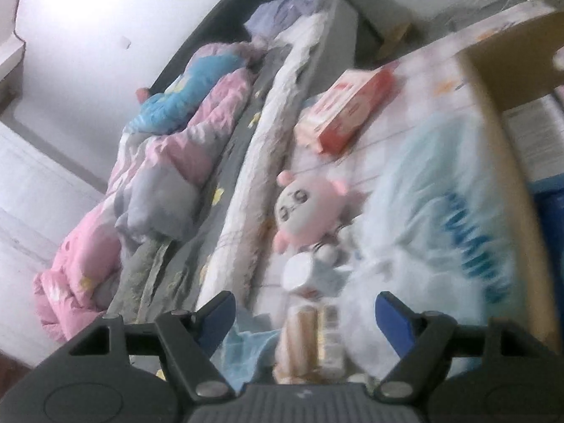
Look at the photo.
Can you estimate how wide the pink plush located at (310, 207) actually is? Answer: Around 8.9 cm.
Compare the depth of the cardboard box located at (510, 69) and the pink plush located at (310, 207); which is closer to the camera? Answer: The cardboard box.
